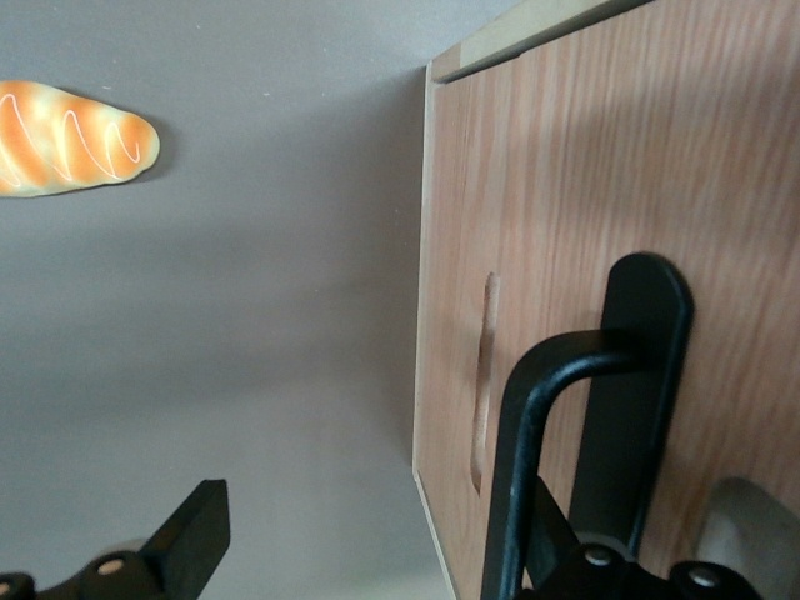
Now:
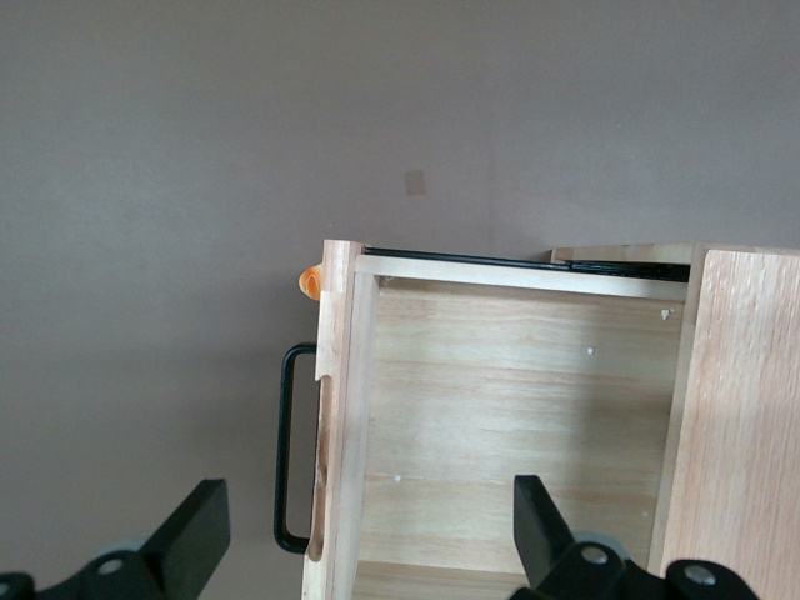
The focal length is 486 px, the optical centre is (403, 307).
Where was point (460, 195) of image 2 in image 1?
out of view
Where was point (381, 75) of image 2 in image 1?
out of view
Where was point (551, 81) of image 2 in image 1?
out of view
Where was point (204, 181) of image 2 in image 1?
out of view
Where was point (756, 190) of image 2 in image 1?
out of view
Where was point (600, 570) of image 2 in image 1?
on the gripper
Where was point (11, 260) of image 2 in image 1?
out of view
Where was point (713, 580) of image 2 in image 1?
on the gripper
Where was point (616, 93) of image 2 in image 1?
out of view
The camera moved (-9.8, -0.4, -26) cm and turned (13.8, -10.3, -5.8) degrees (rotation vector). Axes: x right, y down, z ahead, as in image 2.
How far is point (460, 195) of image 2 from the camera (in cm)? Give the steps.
Match in image 1: out of view, so can't triangulate
Depth ≈ 60.7 cm
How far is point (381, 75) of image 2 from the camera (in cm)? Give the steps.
Match in image 1: out of view, so can't triangulate
Depth ≈ 59.2 cm
